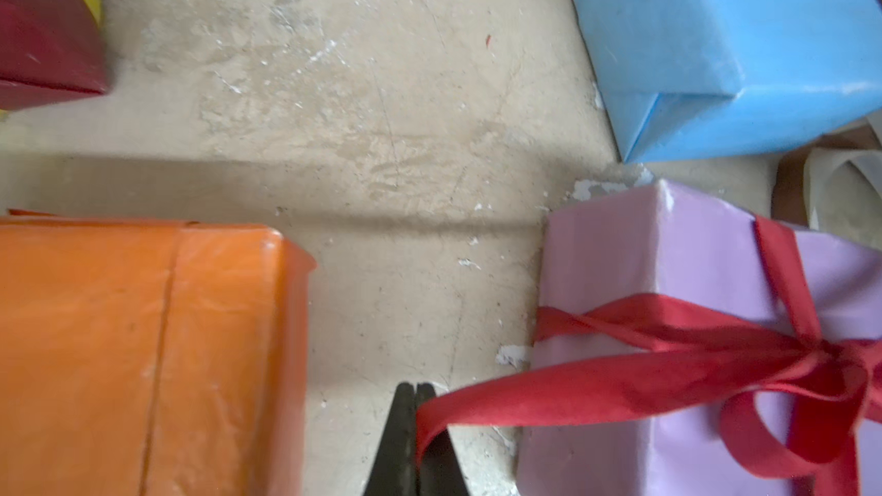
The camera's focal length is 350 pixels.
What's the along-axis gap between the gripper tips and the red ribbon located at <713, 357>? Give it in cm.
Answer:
1.7 centimeters.
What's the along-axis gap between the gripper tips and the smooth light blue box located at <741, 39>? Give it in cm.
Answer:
12.2 centimeters.
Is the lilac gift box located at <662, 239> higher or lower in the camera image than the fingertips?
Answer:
Higher.
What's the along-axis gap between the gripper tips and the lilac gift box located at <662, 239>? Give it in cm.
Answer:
5.0 centimeters.
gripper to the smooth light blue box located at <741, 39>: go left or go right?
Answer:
Right.
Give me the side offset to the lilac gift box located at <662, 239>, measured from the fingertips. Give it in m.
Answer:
0.093 meters to the right.
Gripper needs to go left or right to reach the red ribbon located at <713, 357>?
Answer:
Right.
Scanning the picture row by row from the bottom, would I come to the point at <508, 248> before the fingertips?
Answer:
No.
